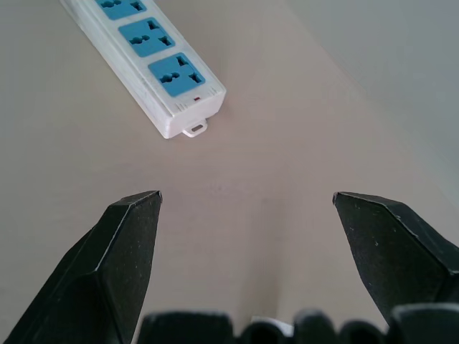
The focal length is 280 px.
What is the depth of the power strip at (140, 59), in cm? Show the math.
Actual size ≈ 5.7 cm
Endpoints: (118, 76), (177, 31)
Size in the image = √((177 - 118)² + (76 - 31)²) = 74 px
Depth = focal length × actual size / size in the image = 280 × 5.7 / 74 = 21.6 cm
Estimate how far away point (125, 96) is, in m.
0.24
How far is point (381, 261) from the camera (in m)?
0.08
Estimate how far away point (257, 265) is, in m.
0.21
